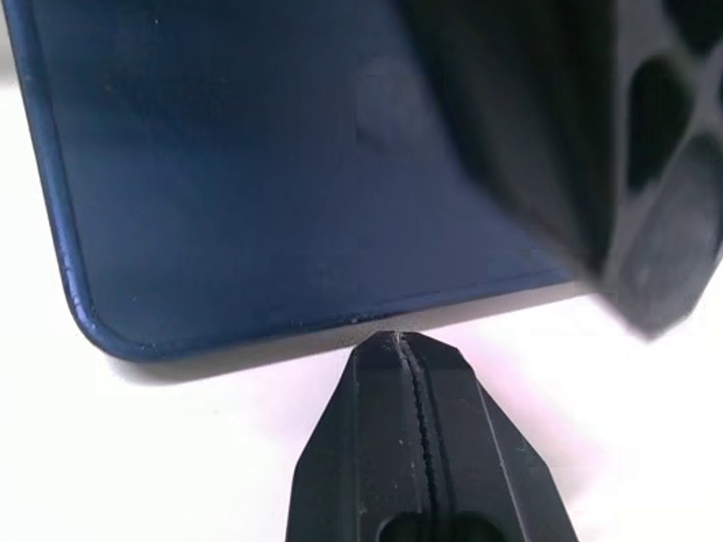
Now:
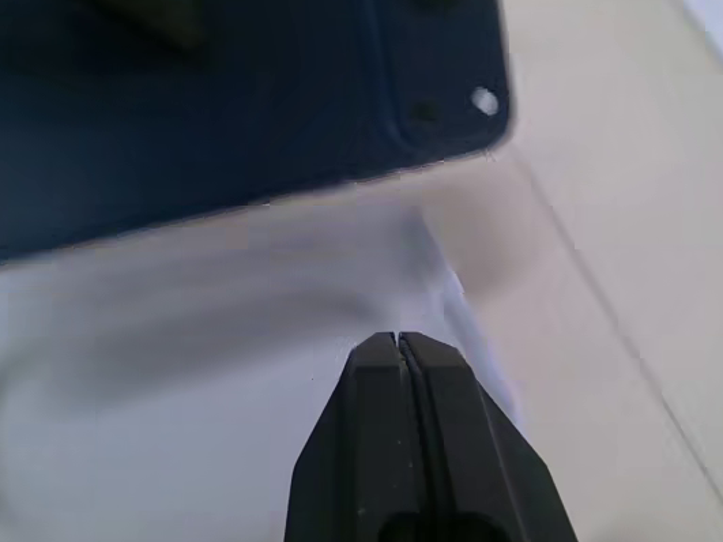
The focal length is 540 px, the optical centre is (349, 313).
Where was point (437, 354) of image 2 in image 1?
on the gripper
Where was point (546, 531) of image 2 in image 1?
on the gripper
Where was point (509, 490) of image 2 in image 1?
on the gripper
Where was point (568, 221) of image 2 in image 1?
out of view
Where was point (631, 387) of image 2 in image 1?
out of view
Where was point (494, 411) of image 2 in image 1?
on the gripper
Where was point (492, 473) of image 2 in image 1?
on the gripper
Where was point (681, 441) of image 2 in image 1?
out of view
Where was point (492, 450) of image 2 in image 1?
on the gripper
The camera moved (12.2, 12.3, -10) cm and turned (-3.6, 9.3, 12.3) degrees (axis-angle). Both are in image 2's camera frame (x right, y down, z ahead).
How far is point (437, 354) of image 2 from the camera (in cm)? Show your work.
Same point in image 1: it moves with the camera, so can't triangulate
Depth by eye ~ 8.1 cm
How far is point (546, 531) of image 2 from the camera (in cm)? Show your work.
Same point in image 1: it moves with the camera, so can't triangulate
Depth by eye ~ 5.8 cm
